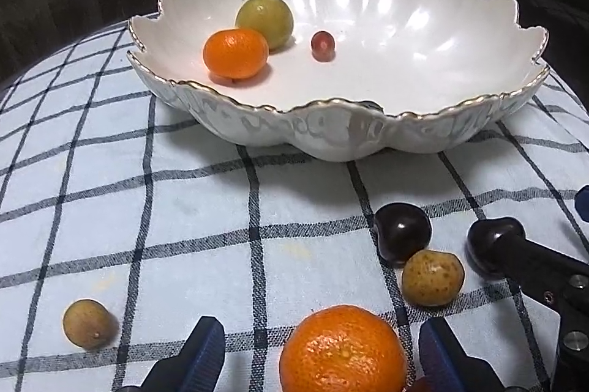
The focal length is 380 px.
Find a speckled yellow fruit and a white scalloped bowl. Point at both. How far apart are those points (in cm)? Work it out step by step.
Speckled yellow fruit: at (433, 276), depth: about 14.7 cm
White scalloped bowl: at (338, 111), depth: about 13.8 cm
Gap across the image: about 7.5 cm
Depth gap = 14.7 - 13.8 = 0.9 cm
Distance = sqrt(gap across the image^2 + depth gap^2) = sqrt(7.5^2 + 0.9^2) = 7.6 cm
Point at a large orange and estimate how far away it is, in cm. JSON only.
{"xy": [341, 368], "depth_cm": 11.1}
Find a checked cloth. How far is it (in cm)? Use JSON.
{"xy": [179, 215], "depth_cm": 19.0}
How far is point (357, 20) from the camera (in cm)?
31.3
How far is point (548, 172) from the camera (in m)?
0.21
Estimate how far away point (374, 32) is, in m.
0.31
